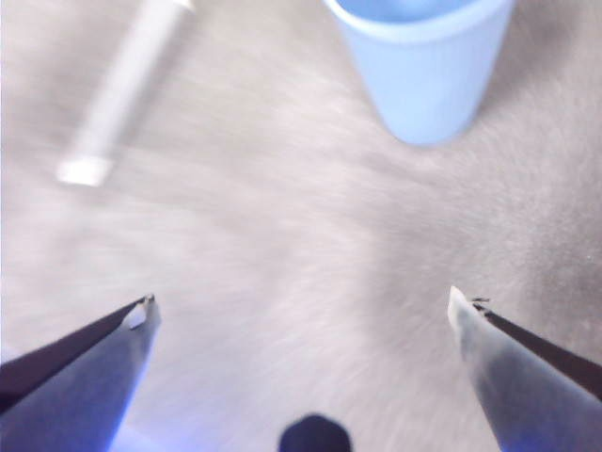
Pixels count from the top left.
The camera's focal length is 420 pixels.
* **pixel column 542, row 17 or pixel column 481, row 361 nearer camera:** pixel column 481, row 361
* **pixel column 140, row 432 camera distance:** 0.08 metres
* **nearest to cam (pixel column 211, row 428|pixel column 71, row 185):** pixel column 211, row 428
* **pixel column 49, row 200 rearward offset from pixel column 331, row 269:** 0.08 metres
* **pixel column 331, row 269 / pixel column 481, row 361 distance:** 0.16 metres
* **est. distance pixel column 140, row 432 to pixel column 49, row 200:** 0.30 metres
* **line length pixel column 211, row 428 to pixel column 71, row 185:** 0.21 metres
